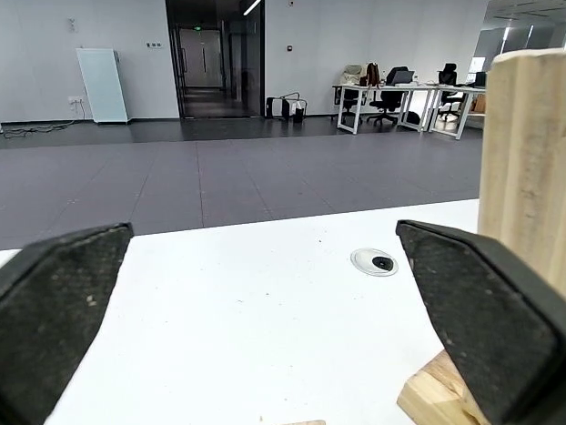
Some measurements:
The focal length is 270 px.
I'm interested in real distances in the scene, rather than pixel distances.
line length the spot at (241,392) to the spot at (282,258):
19 centimetres
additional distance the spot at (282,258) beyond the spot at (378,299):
7 centimetres
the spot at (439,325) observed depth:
8 centimetres
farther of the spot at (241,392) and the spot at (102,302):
the spot at (241,392)
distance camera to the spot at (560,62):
9 centimetres
